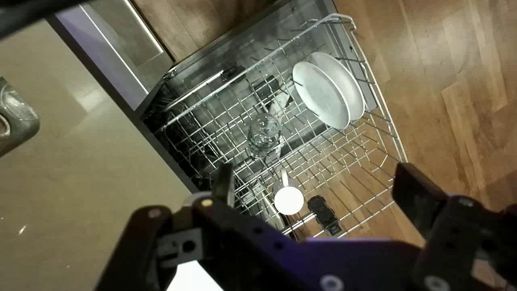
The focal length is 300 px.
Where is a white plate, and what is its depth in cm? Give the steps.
Position in the image: (322, 97)
Opposite edges: (293, 67), (348, 122)
Size in the image = sqrt((348 - 293)^2 + (122 - 67)^2) = 78 px
Actual size: about 19.6 cm
Distance from the camera = focal length * actual size / size in the image = 300 * 19.6 / 78 = 75.4 cm
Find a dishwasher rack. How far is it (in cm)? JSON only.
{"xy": [189, 132], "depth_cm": 83.3}
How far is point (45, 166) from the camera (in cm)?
44.7
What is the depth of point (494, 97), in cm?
167.7
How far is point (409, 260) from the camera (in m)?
0.087
